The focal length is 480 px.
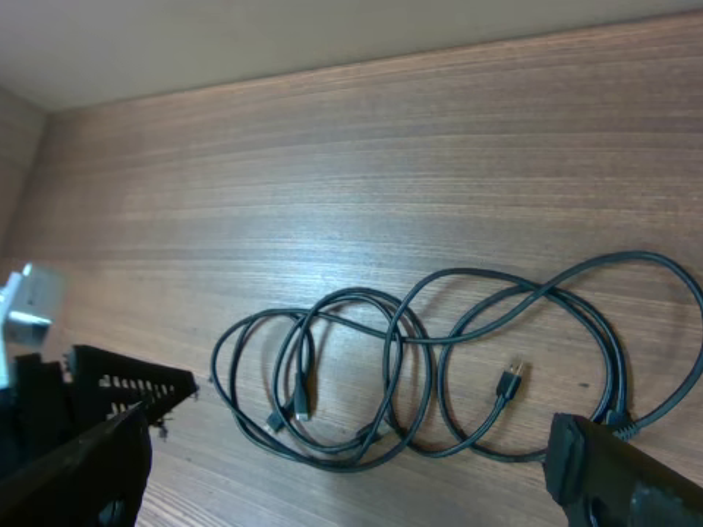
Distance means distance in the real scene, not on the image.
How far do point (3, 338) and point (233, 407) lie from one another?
9.97 inches

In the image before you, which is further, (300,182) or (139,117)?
(139,117)

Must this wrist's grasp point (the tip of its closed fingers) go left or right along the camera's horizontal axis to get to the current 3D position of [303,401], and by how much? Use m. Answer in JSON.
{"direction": "left", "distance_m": 0.045}

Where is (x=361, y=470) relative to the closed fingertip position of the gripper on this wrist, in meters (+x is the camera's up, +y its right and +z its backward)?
(-0.144, 0.008, -0.314)

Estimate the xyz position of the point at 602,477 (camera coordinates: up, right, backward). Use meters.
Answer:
(-0.035, 0.041, -0.077)

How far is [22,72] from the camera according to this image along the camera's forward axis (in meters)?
0.741

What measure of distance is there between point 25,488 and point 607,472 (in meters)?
0.085

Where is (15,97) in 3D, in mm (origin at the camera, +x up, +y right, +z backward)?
(293, -591, -831)

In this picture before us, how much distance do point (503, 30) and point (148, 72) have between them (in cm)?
48.1

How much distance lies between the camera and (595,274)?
36.0 cm

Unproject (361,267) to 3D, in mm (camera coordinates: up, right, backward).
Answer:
(-3, 10, -465)

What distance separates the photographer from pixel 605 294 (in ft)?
1.158

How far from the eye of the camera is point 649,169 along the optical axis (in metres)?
0.359

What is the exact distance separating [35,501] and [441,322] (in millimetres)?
369

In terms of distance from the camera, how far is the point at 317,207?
51.1 cm

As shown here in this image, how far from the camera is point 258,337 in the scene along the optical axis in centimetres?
50.5

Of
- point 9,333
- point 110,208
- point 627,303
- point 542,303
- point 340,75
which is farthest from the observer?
point 110,208

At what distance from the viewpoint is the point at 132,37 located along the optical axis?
585 mm

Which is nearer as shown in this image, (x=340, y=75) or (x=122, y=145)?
(x=340, y=75)

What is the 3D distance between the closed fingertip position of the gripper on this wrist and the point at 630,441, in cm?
31.1

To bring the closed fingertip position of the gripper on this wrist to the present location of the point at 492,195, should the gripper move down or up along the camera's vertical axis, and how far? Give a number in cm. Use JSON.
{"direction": "up", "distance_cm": 9.5}

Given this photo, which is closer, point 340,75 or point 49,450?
point 49,450

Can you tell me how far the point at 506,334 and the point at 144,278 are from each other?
0.467 metres

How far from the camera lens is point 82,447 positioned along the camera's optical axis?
7.4 centimetres

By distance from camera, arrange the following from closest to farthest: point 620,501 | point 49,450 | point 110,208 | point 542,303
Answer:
point 620,501, point 49,450, point 542,303, point 110,208

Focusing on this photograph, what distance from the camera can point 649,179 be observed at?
35.7 centimetres

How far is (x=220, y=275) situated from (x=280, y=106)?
218 millimetres
